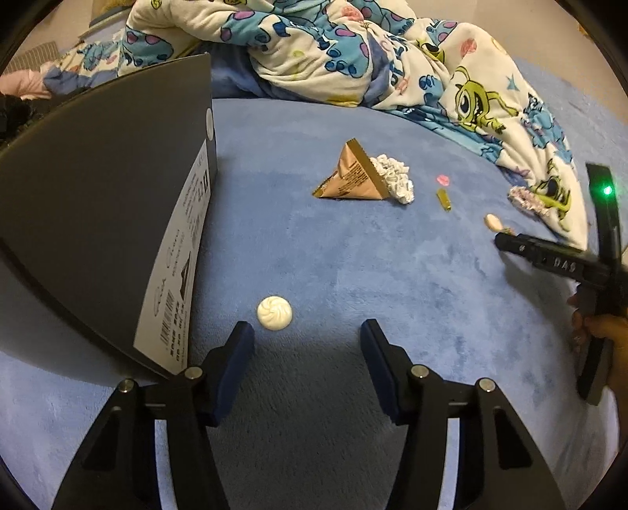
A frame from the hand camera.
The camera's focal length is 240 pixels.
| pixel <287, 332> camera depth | 0.126 m |
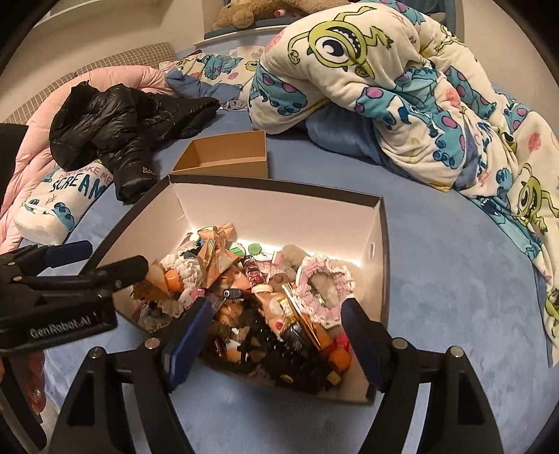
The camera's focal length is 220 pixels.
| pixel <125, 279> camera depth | 0.112 m |
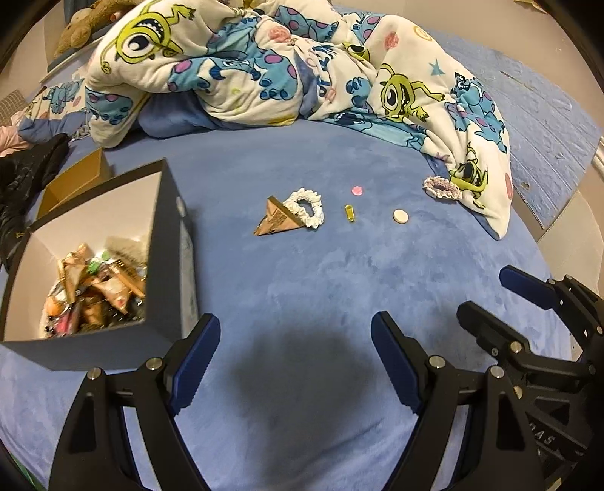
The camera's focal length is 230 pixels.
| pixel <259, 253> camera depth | 0.297 m |
